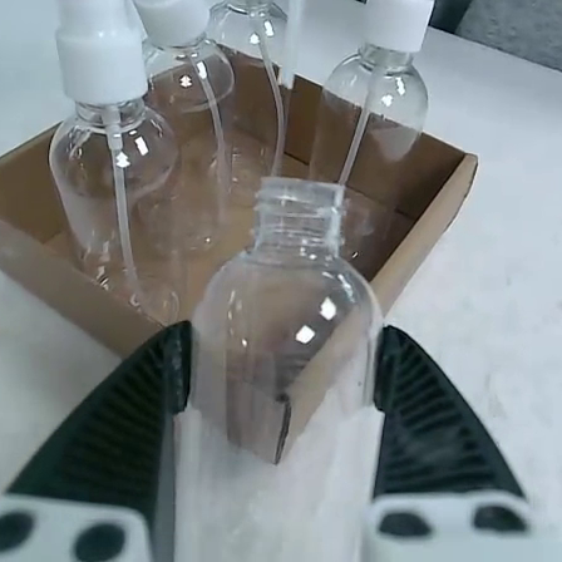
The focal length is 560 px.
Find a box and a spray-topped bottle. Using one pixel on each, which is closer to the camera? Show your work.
Box: at (10, 197), depth ≈ 22.4 cm
Spray-topped bottle: at (116, 151), depth ≈ 17.1 cm
Depths: 17.1 < 22.4
Answer: spray-topped bottle
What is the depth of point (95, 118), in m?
0.165
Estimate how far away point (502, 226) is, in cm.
30.7
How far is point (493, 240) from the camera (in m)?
0.301
